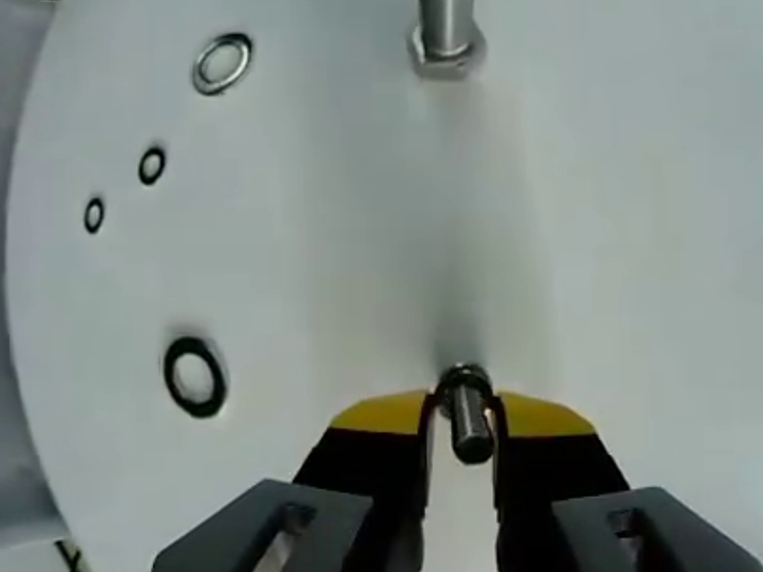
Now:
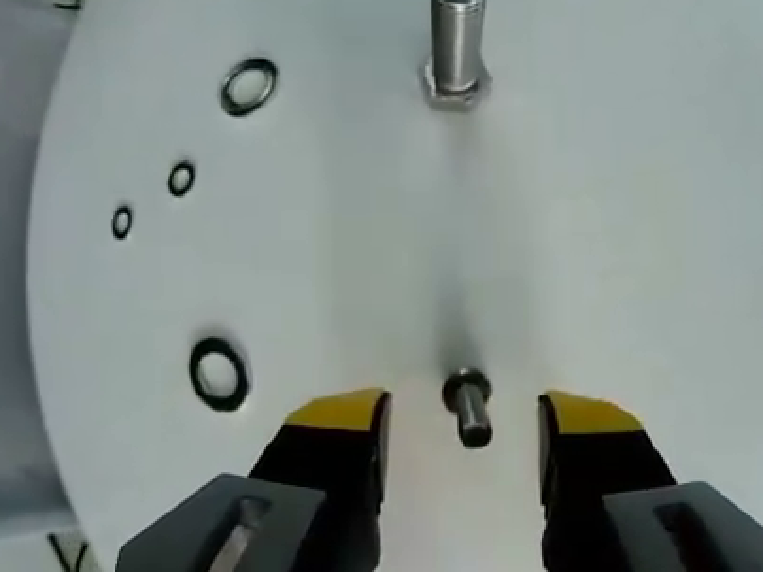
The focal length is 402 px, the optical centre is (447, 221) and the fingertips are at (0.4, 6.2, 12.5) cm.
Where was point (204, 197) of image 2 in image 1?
[176, 183]
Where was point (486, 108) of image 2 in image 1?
[479, 76]
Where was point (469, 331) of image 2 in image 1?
[464, 324]
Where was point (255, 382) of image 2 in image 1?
[232, 385]
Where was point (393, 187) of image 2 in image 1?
[378, 164]
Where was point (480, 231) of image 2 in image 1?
[475, 210]
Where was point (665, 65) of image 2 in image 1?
[671, 34]
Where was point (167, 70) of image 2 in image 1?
[141, 54]
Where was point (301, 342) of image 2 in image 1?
[280, 341]
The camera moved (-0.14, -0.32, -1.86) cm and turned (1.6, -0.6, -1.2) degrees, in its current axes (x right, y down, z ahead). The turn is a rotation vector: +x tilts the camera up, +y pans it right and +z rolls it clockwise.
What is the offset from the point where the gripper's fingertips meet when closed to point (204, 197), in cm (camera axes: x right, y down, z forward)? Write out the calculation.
In image 1: (176, 183)
Lens distortion: too large to triangulate
Depth ≈ 17.0 cm
Right of the camera ≈ -11.8 cm
Down from the camera ≈ -1.2 cm
Offset = (right, down, depth) − fingertips = (-11.8, -1.2, 17.0) − (0.4, 6.2, 12.5) = (-12.2, -7.4, 4.5) cm
If I closed now, would that point be between the fingertips? no
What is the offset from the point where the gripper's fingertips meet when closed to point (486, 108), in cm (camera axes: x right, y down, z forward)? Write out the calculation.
In image 1: (479, 76)
Lens distortion: too large to triangulate
Depth ≈ 17.8 cm
Right of the camera ≈ 1.8 cm
Down from the camera ≈ -5.2 cm
Offset = (right, down, depth) − fingertips = (1.8, -5.2, 17.8) − (0.4, 6.2, 12.5) = (1.4, -11.4, 5.3) cm
If I closed now, would that point be between the fingertips? no
